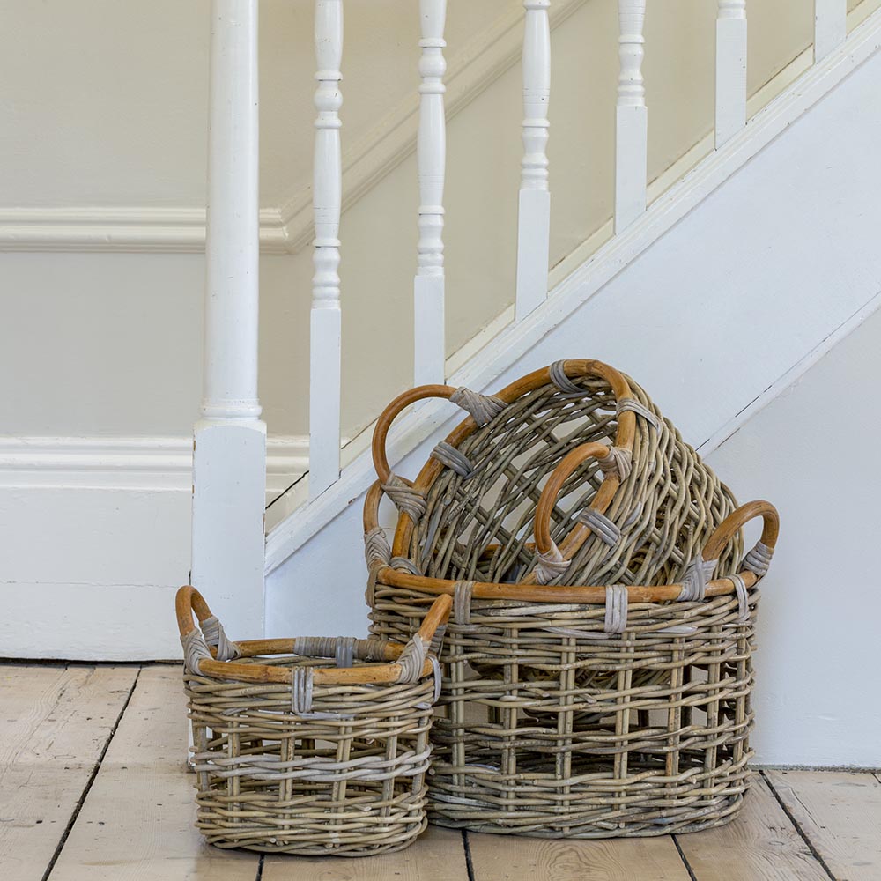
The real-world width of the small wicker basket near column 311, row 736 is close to 0.3 m.
